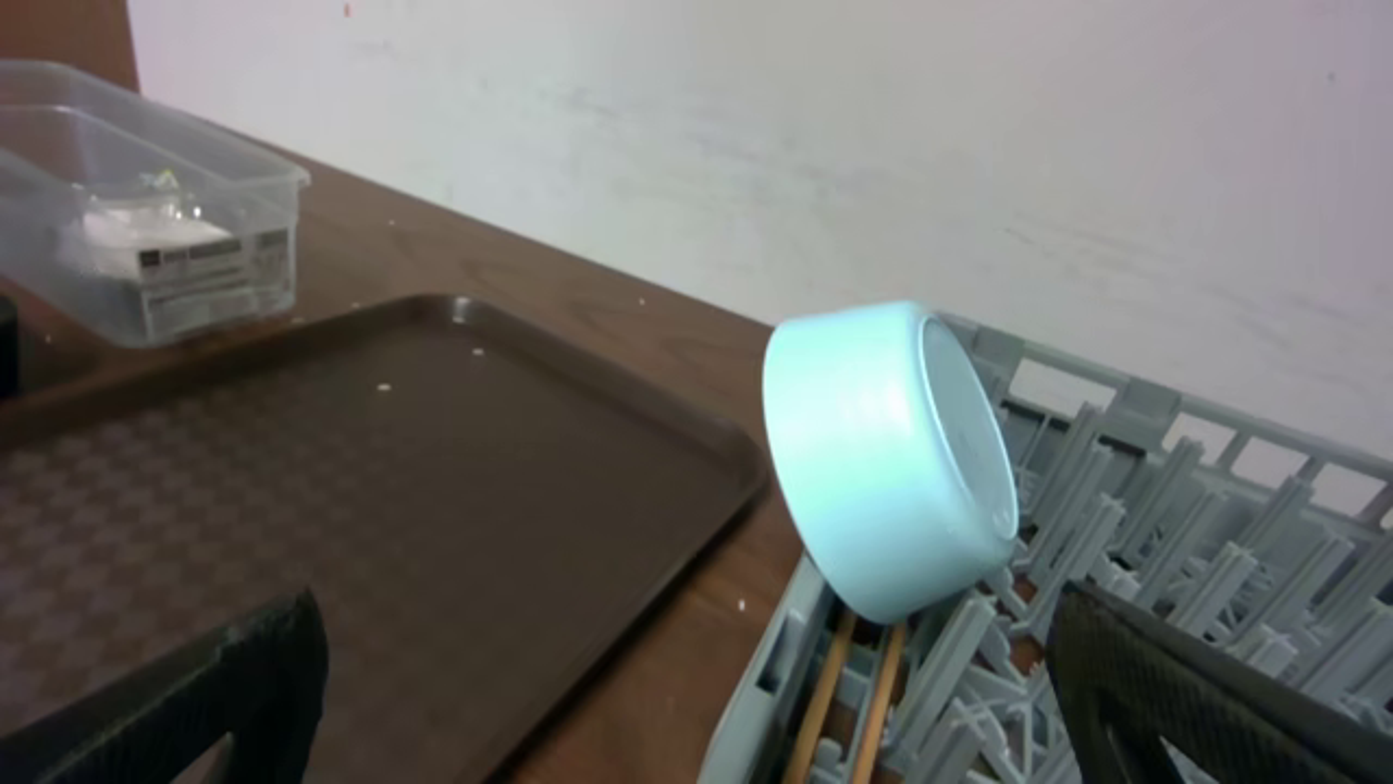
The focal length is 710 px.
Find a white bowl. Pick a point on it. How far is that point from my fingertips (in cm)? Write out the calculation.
Where the fingertips would meet: pixel (688, 648), depth ≈ 9.5 cm
White bowl: pixel (893, 467), depth ≈ 21.2 cm
Forward = object depth − fingertip depth = 21.2 − 9.5 = 11.7 cm
Right of the fingertips ≈ 6.1 cm
Down from the fingertips ≈ -1.1 cm
Total distance = √(forward² + right² + down²) = √(11.7² + 6.1² + (-1.1)²) = 13.2 cm
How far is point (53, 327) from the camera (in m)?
0.422
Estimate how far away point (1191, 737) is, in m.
0.071
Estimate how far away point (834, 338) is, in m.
0.241
